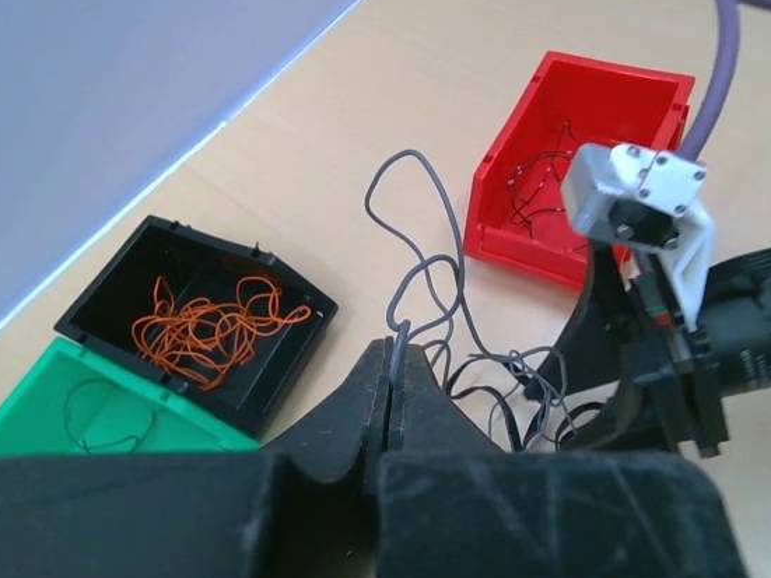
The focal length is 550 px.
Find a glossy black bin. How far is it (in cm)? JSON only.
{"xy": [199, 263], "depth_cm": 48.8}
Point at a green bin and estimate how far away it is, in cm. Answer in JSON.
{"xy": [77, 403], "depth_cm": 44.3}
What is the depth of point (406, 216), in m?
0.51
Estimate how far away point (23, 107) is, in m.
0.47
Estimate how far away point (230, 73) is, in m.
0.61
